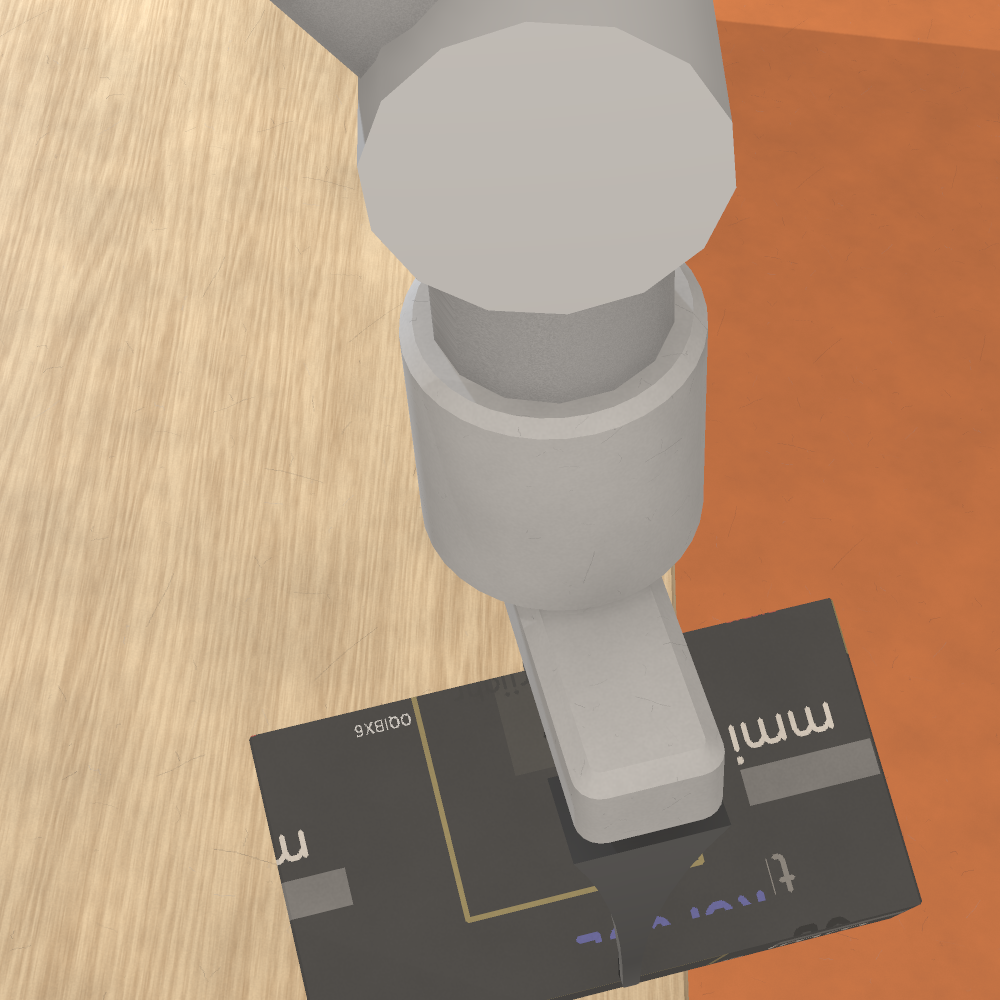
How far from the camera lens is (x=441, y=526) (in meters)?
0.499

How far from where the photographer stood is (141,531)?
0.914m

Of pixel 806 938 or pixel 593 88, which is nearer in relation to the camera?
pixel 593 88

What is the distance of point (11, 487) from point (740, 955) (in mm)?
409

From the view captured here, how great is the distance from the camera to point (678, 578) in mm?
1762

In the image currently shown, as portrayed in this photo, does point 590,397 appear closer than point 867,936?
Yes

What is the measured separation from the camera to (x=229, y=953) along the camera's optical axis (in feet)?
2.594

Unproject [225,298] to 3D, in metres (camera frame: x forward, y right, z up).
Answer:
(1.009, -0.122, 0.090)

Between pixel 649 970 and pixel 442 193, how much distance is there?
285 mm

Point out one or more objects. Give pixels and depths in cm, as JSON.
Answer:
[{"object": "box", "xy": [483, 861], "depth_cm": 61.6}]

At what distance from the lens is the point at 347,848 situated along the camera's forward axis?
616 millimetres

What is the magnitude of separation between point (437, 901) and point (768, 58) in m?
1.723

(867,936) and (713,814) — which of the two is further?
(867,936)

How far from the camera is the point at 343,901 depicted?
61.2 cm

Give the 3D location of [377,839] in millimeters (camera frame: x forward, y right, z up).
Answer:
(617, -33, -92)

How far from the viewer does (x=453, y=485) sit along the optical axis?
1.576 feet

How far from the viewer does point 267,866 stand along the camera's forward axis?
81.6cm

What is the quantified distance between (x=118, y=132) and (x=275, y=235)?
10.1 cm
